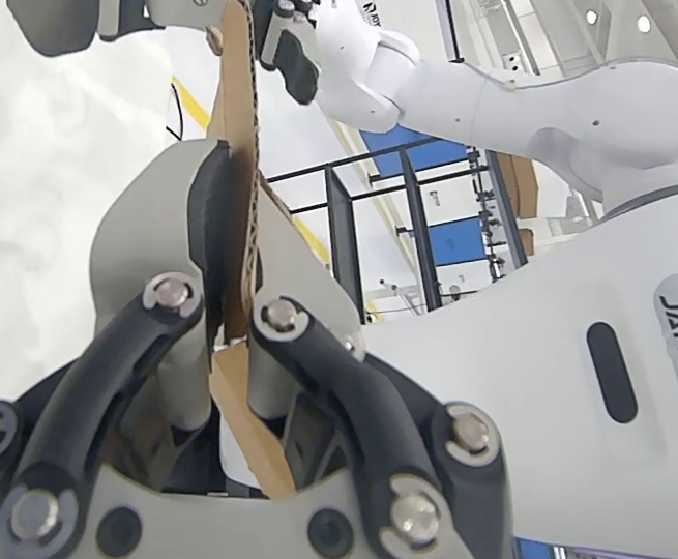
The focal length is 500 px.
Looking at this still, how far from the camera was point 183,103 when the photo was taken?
6.132 feet

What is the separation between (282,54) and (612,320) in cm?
32.0

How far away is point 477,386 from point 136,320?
0.442 meters

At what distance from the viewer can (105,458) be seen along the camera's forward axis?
0.068m

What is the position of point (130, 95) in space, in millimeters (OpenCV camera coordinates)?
(-245, -216, 537)

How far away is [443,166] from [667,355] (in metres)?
2.964

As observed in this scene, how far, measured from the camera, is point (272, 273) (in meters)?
0.102

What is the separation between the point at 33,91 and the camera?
0.377 meters

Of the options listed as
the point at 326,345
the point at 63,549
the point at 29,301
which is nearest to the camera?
the point at 63,549

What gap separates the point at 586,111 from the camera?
0.512 m

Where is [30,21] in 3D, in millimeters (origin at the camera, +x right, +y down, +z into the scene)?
(-141, -117, 190)

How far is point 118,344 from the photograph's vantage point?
0.255 ft

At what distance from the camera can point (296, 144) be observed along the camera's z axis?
10.031ft

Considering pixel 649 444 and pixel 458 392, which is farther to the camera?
pixel 458 392

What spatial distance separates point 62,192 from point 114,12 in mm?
246

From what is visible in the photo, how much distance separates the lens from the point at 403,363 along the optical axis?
55.3 centimetres

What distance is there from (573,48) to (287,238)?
5.908 m

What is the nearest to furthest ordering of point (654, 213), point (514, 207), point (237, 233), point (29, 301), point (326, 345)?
point (326, 345) < point (237, 233) < point (29, 301) < point (654, 213) < point (514, 207)

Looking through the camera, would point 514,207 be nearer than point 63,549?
No

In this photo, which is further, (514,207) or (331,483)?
(514,207)

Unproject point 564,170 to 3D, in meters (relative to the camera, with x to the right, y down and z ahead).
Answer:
(0.241, -0.119, 0.575)

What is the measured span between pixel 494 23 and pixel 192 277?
5.952 metres

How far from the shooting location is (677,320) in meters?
0.380
